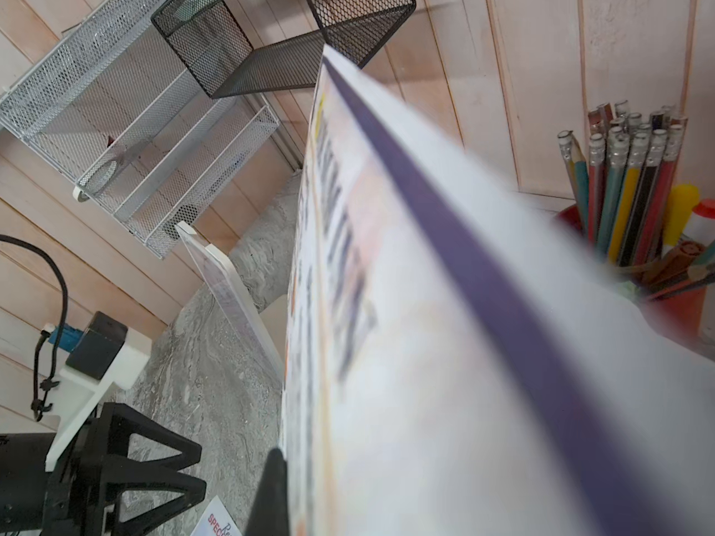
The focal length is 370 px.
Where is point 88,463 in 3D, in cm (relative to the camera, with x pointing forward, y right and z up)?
(21.8, -17.5, -12.0)

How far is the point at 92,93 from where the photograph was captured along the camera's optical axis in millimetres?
511

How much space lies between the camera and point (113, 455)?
0.230 metres

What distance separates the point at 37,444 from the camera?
0.714ft

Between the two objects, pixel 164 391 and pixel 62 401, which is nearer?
pixel 62 401

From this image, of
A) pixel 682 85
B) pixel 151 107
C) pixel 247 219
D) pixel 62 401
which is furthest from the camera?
pixel 247 219

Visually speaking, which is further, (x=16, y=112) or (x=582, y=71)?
(x=16, y=112)

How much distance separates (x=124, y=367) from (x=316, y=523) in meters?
0.223

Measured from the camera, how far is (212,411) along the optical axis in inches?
21.14

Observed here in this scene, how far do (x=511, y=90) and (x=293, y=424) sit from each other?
1.488 feet

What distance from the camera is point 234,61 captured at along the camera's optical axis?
0.589 meters

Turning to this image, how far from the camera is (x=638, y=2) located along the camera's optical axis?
326 mm

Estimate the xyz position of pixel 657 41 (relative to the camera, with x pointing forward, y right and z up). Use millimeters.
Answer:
(339, 232, 168)

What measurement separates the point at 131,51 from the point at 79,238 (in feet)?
1.026

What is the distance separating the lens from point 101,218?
0.605 m

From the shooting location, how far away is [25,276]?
544mm

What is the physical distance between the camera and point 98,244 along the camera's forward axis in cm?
61.0

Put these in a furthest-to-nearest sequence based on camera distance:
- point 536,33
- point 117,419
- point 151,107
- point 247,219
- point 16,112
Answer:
point 247,219 → point 151,107 → point 16,112 → point 536,33 → point 117,419

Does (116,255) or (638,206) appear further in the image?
(116,255)

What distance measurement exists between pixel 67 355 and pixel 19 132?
0.406 meters

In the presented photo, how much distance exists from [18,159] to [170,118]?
247 mm

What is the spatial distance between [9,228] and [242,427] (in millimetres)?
483

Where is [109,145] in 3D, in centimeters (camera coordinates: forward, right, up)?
(54.5, -40.9, 18.9)
